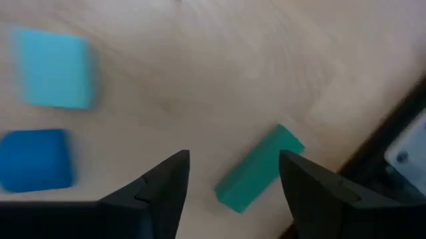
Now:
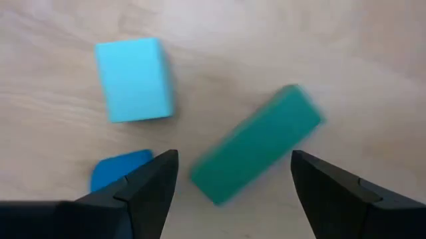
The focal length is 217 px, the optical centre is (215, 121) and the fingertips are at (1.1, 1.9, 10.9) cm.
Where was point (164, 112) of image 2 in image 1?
[80, 105]
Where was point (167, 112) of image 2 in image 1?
[83, 105]
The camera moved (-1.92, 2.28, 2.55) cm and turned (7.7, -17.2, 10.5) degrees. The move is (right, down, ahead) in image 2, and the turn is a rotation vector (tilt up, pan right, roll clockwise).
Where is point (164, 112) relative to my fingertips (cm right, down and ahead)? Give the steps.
In image 1: (80, 105)
Lens distortion: small
With the camera's turn undone = (80, 105) rotated by (-7.7, 17.2, -10.5) degrees = (159, 151)
Shift in y = 151 − 112 = 39 px
Pixels from centre = 151 − 121 = 30 px
Depth = (focal length × move down − pixels from centre × move ahead) / shift = (217 × 2.28 − 30 × 2.55) / 39 = (494.76 − 76.5) / 39 = 418.26 / 39 = 10.7 cm
Right of the camera = (x − centre x) × depth / focal length = (164 − 215) × 10.7 / 217 = -2.5 cm
Down from the camera = (y − centre y) × depth / focal length = (112 − 121) × 10.7 / 217 = -0.4 cm
Offset = (right, down, depth) − fingertips = (-2.5, -0.4, 10.7) − (1.1, 1.9, 10.9) = (-3.6, -2.3, -0.2) cm
Between the fingers? no
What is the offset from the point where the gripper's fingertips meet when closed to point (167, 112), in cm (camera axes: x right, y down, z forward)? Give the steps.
In image 1: (83, 105)
Lens distortion: small
With the camera's turn undone = (83, 105) rotated by (-7.7, 17.2, -10.5) degrees = (162, 150)
Shift in y = 150 − 112 = 38 px
Pixels from centre = 150 − 121 = 29 px
Depth = (focal length × move down − pixels from centre × move ahead) / shift = (217 × 2.28 − 29 × 2.55) / 38 = (494.76 − 73.95) / 38 = 420.81 / 38 = 11.1 cm
Right of the camera = (x − centre x) × depth / focal length = (167 − 215) × 11.1 / 217 = -2.5 cm
Down from the camera = (y − centre y) × depth / focal length = (112 − 121) × 11.1 / 217 = -0.5 cm
Offset = (right, down, depth) − fingertips = (-2.5, -0.5, 11.1) − (1.1, 1.9, 10.9) = (-3.6, -2.4, 0.2) cm
Between the fingers? no
